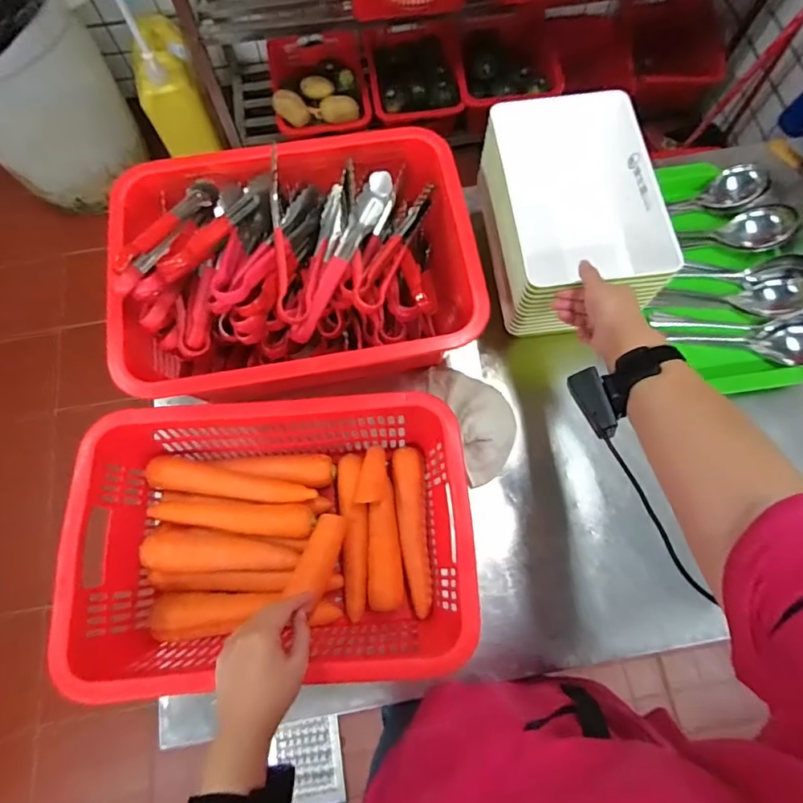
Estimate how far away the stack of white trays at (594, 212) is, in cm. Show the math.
Endpoints: (520, 100), (565, 332)
True span ≈ 33.6 cm
Span in the image = √((565 − 520)² + (332 − 100)²) = 236 px
Focal length ≈ 480 px
Depth = focal length × true span ÷ span in the image = 480 × 33.6 ÷ 236 = 68.3 cm
